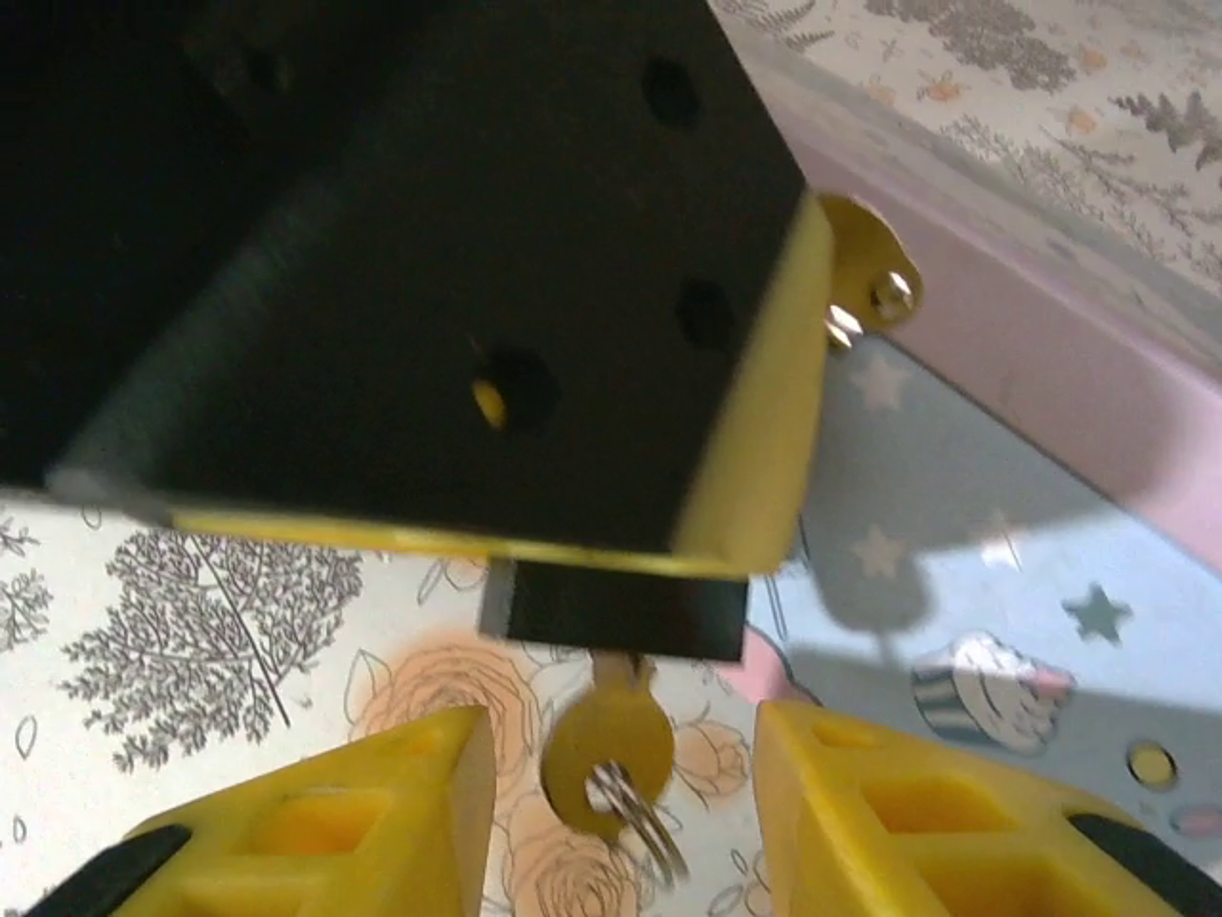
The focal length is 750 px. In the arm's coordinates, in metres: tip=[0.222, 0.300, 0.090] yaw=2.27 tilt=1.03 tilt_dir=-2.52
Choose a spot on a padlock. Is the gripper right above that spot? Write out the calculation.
Padlock: at (611, 612)
Where the gripper would land: (626, 742)
Error right in the picture ≈ -0.005 m
Error up in the picture ≈ 0.008 m
Picture right, in the arm's axes = (cos(yaw), sin(yaw)) = (cos(2.27), sin(2.27)) = (-0.644, 0.765)
Picture up, in the arm's axes = (-sin(yaw), cos(yaw)) = (-0.765, -0.644)
Move = error right * picture right + error up * picture up = -0.005 * (-0.644, 0.765) + 0.008 * (-0.765, -0.644) = (-0.003, -0.009) m
New position = tip + move = (0.222, 0.300) + (-0.003, -0.009) = (0.219, 0.291) m
Length of the move = sqrt((-0.003)^2 + (-0.009)^2) = 0.009 m
Lined up (within 0.02 m)? 0.009 < 0.02, so yes
